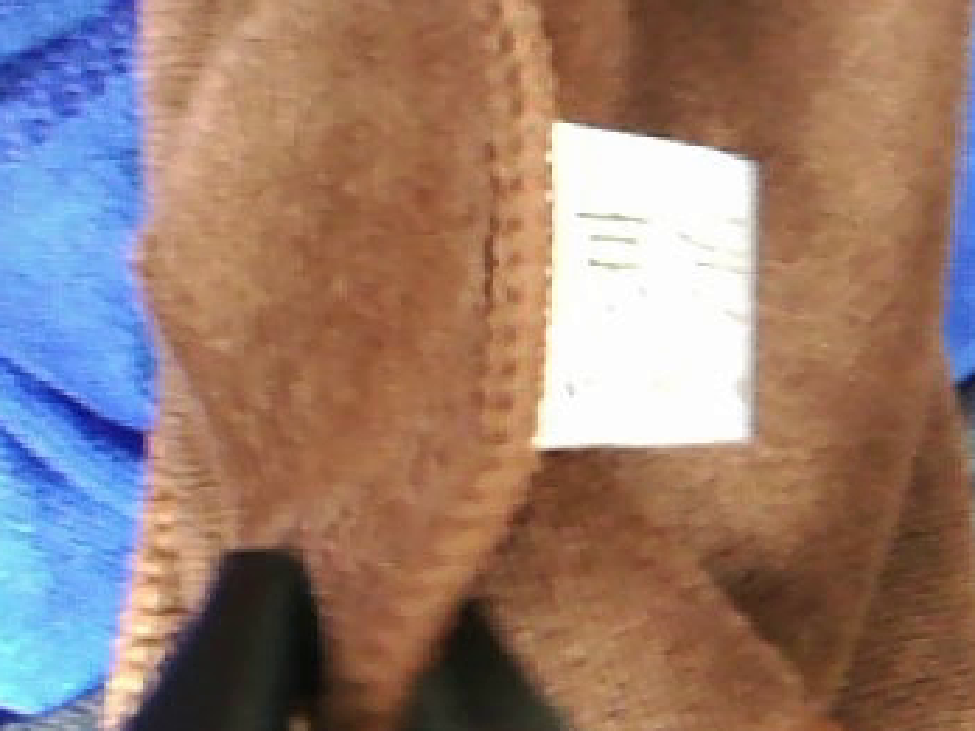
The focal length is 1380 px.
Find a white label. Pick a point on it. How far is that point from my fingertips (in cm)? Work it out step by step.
Where the fingertips would meet: pixel (327, 649), depth ≈ 12.1 cm
White label: pixel (654, 219), depth ≈ 11.3 cm
Forward = object depth - fingertip depth = 11.3 - 12.1 = -0.8 cm
Right of the fingertips ≈ 2.7 cm
Down from the fingertips ≈ -3.7 cm
Distance = sqrt(forward^2 + right^2 + down^2) = sqrt((-0.8)^2 + 2.7^2 + (-3.7)^2) = 4.6 cm
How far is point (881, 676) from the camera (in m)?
0.157
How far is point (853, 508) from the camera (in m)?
0.140
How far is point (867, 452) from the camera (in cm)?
13.9
